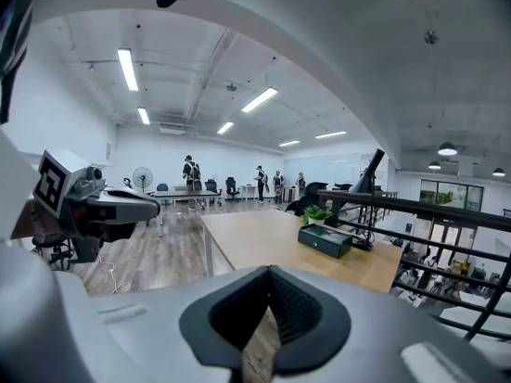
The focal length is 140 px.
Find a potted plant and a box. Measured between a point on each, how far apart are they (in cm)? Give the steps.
Potted plant: at (315, 215), depth ≈ 85.5 cm
Box: at (321, 238), depth ≈ 63.8 cm
Gap in the image plane ≈ 9.5 cm
Depth gap = 85.5 - 63.8 = 21.7 cm
Total distance = sqrt(gap in the image plane^2 + depth gap^2) = sqrt(9.5^2 + 21.7^2) = 23.7 cm
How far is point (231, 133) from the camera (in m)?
5.90
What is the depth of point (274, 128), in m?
6.01
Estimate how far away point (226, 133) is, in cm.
583.1
